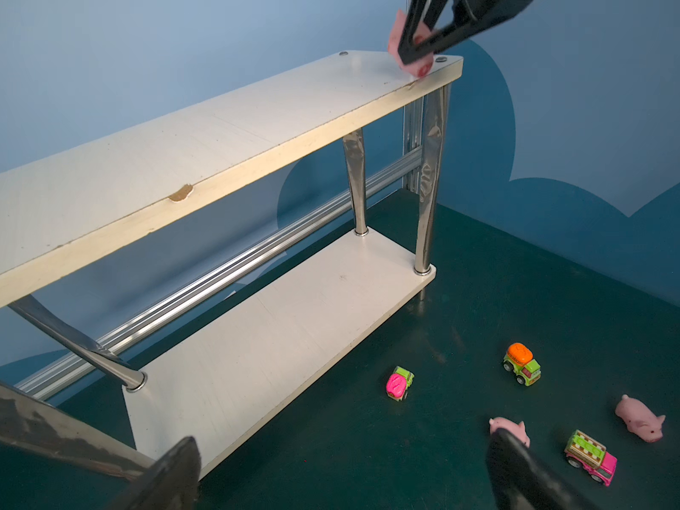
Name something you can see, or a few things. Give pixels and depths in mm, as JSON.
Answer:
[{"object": "pig", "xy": [418, 66], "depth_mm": 264}]

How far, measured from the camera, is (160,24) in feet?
1.26

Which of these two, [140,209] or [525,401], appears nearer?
[140,209]

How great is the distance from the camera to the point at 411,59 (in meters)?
0.26

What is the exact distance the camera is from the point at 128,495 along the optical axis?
65mm

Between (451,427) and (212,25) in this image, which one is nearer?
(451,427)

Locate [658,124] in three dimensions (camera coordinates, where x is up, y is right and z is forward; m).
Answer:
(0.179, 0.473, 0.444)

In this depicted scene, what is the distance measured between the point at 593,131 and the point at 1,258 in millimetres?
725

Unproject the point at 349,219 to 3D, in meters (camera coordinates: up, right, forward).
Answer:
(0.072, 0.023, 0.678)

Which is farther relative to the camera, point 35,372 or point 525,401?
point 35,372

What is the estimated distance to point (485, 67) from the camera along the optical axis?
0.57m

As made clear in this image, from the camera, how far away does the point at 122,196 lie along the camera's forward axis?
0.604 feet

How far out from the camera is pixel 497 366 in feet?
1.40

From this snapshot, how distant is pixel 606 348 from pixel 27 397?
682mm

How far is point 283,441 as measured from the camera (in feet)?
1.26

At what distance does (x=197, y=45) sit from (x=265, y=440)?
1.701ft

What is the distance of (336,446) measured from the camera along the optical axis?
373mm

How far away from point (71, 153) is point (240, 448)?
0.37m
